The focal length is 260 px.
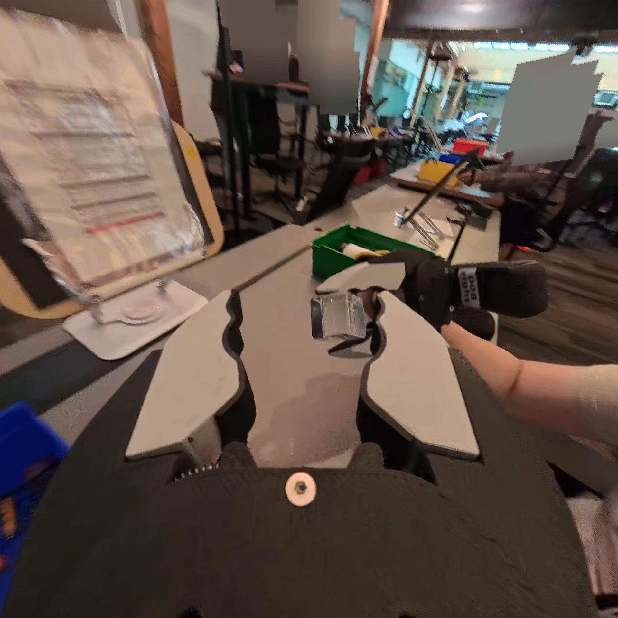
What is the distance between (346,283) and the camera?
0.234 m

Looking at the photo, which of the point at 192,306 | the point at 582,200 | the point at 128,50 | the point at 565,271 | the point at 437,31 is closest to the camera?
the point at 128,50

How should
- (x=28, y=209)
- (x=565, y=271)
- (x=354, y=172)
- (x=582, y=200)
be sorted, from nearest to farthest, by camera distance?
(x=28, y=209), (x=354, y=172), (x=582, y=200), (x=565, y=271)

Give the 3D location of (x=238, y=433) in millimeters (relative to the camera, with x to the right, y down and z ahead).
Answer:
(-20, 35, 72)

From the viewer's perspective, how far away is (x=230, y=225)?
2.702 meters

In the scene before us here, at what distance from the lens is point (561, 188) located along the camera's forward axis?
1589mm

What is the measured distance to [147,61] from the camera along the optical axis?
1.268ft

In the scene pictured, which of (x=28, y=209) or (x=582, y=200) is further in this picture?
(x=582, y=200)

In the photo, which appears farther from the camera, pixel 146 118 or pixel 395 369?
pixel 146 118

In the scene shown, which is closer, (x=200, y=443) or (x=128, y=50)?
(x=200, y=443)

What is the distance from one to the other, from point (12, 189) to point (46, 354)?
0.278m

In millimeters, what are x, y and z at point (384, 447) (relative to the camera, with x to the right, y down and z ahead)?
(20, 37, 69)

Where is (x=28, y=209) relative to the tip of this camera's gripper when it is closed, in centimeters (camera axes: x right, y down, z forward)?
(-33.8, -11.1, 16.9)

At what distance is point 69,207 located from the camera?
13.52 inches

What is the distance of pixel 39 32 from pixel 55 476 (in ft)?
1.644

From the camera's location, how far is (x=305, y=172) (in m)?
4.613

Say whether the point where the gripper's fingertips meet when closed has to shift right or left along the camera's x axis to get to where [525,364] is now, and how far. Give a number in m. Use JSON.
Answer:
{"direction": "right", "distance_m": 0.357}

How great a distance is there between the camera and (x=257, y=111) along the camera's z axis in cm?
254.6

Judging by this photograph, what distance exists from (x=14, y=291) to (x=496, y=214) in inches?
80.87

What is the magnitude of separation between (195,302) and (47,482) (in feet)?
1.197

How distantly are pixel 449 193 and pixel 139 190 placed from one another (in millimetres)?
1900

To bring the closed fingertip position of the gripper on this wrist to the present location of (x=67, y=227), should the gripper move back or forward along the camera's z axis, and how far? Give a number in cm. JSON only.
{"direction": "forward", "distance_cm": 20.0}

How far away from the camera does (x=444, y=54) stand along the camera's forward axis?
4.869 meters

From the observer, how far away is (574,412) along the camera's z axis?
0.363m

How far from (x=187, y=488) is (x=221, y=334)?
0.172ft

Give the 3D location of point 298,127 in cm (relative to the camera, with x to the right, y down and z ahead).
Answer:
(-13.1, -227.3, 325.5)

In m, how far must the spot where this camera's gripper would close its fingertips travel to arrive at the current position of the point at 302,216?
1.723
